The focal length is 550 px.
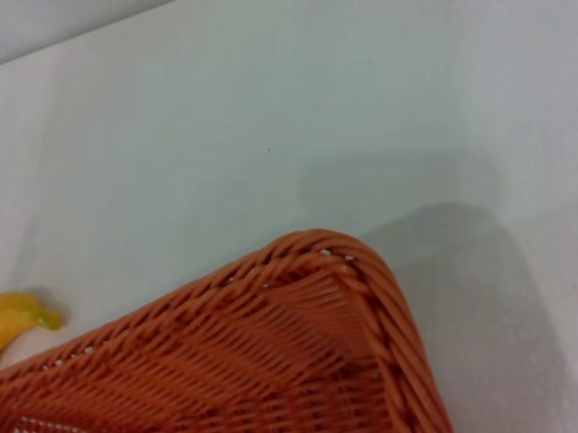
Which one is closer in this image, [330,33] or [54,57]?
[330,33]

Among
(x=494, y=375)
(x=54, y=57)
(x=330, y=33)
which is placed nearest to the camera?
(x=494, y=375)

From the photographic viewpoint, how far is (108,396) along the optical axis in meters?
0.302

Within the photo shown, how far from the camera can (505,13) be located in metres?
0.297

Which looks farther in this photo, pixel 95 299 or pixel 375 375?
pixel 95 299

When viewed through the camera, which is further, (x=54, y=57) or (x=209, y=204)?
(x=54, y=57)

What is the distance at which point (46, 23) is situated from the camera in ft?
1.555

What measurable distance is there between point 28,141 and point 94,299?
0.187 meters

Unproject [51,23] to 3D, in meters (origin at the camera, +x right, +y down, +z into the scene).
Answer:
(-0.210, -0.167, 0.475)

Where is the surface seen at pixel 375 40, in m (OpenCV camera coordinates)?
(0.048, -0.107, 0.332)

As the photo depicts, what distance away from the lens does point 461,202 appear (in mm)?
276

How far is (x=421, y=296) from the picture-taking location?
274 millimetres

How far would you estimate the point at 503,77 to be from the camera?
286 millimetres

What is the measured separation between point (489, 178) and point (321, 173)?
94 mm

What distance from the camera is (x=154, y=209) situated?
0.383 m

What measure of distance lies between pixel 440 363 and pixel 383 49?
18.2cm

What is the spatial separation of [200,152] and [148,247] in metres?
0.075

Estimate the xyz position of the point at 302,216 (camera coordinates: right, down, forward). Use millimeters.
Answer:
(4, -1, 320)

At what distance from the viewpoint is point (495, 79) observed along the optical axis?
0.942ft

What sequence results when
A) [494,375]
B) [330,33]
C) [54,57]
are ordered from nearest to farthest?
[494,375] < [330,33] < [54,57]

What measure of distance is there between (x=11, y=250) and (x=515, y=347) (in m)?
0.395

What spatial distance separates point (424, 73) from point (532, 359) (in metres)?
0.161

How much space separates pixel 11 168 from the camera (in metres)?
0.491
